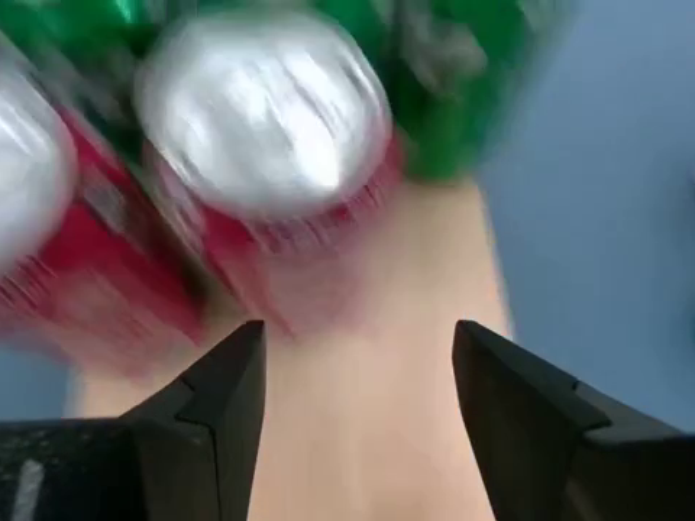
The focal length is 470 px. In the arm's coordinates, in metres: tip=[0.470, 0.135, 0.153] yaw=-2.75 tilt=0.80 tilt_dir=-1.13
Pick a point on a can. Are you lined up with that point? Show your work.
Can: pixel (471, 41)
Going straight down, the gripper lands at: (359, 406)
Gap right in the image: about 0.037 m
Gap up in the image: about 0.095 m
Image right, in the arm's axes = (cos(yaw), sin(yaw)) = (cos(-2.75), sin(-2.75)) = (-0.924, -0.382)
Image up, in the arm's axes = (-sin(yaw), cos(yaw)) = (0.382, -0.924)
Move = gap right * image right + gap up * image up = 0.037 * (-0.924, -0.382) + 0.095 * (0.382, -0.924) = (0.002, -0.102) m
Target = tip + move = (0.470, 0.135) + (0.002, -0.102) = (0.472, 0.033) m
Distance to move = sqrt(0.002^2 + (-0.102)^2) = 0.102 m
Lined up (within 0.02 m)? 0.102 >= 0.02, so no
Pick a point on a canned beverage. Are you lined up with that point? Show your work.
Canned beverage: pixel (5, 232)
Going straight down, the gripper lands at: (359, 406)
Gap right in the image: about -0.077 m
Gap up in the image: about 0.019 m
Image right, in the arm's axes = (cos(yaw), sin(yaw)) = (cos(-2.75), sin(-2.75)) = (-0.924, -0.382)
Image up, in the arm's axes = (-sin(yaw), cos(yaw)) = (0.382, -0.924)
Move = gap right * image right + gap up * image up = -0.077 * (-0.924, -0.382) + 0.019 * (0.382, -0.924) = (0.078, 0.012) m
Target = tip + move = (0.470, 0.135) + (0.078, 0.012) = (0.548, 0.147) m
Distance to move = sqrt(0.078^2 + 0.012^2) = 0.079 m
Lined up (within 0.02 m)? 0.079 >= 0.02, so no
